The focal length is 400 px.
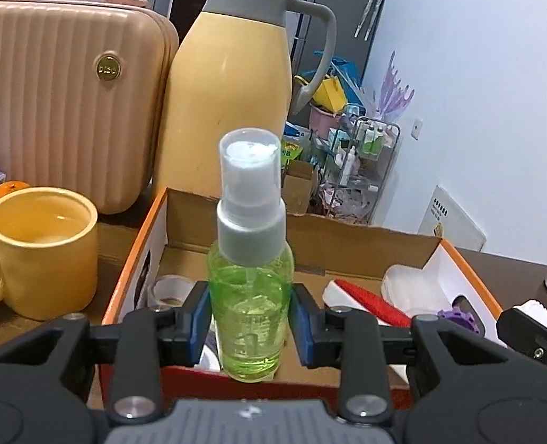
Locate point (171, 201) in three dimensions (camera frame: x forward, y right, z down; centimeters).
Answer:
(39.5, -10.3, -2.1)

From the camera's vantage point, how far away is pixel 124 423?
56mm

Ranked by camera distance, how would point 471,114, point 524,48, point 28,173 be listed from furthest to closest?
point 471,114 → point 524,48 → point 28,173

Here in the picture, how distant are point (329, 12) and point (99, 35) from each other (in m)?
0.237

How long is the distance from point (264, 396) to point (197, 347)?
0.120 metres

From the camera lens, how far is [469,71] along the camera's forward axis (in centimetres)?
133.8

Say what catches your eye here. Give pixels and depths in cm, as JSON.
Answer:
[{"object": "yellow thermos jug", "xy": [232, 90], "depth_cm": 37.0}, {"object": "green spray bottle", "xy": [251, 307], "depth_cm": 12.6}, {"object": "small jar", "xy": [169, 289], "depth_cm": 32.9}, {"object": "peach case", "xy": [52, 95], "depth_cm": 34.9}, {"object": "yellow mug", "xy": [42, 251], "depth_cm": 24.8}, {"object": "white container", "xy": [410, 286], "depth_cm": 38.9}]

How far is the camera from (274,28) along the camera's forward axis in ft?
1.212

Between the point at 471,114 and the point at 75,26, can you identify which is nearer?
the point at 75,26

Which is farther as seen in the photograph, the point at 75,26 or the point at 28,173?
the point at 28,173

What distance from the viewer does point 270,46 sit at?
1.218 feet

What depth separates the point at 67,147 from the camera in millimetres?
377

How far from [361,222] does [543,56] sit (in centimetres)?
140.2

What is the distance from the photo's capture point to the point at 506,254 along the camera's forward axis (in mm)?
1014

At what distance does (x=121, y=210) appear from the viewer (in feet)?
1.390

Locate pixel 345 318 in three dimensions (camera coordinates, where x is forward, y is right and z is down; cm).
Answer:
(10.6, 2.0, 2.7)

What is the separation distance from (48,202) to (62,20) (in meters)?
0.181

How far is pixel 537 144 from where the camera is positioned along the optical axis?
937 mm
